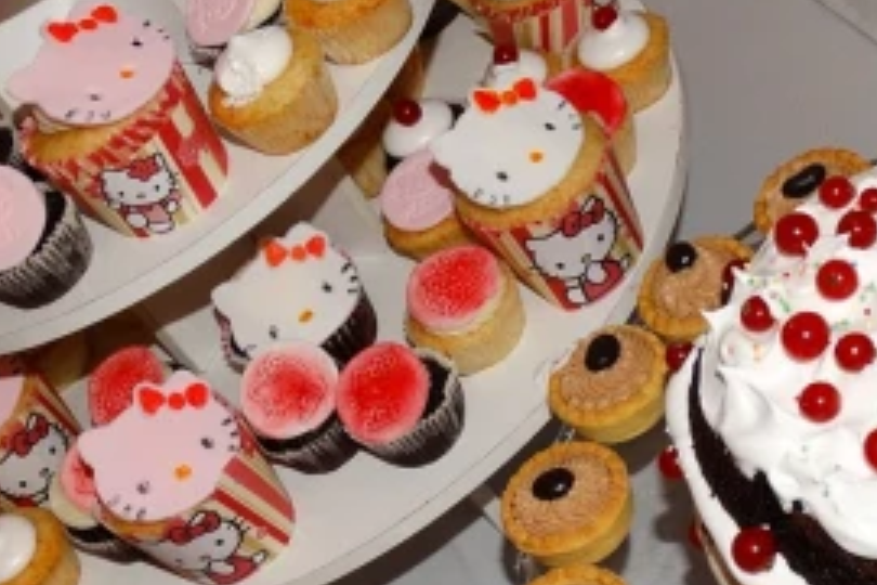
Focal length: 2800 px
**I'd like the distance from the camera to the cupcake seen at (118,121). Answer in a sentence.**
The cupcake seen at (118,121) sits about 94 cm away.

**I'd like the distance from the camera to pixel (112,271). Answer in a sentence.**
Pixel (112,271) sits about 98 cm away.

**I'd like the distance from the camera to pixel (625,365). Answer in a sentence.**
Pixel (625,365) sits about 96 cm away.

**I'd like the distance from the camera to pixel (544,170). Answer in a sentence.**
Pixel (544,170) sits about 100 cm away.

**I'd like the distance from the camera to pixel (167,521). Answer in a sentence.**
Pixel (167,521) sits about 98 cm away.

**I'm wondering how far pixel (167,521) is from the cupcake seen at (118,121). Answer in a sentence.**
They're about 14 cm apart.

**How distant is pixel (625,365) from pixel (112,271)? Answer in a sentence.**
It comes to 18 cm.

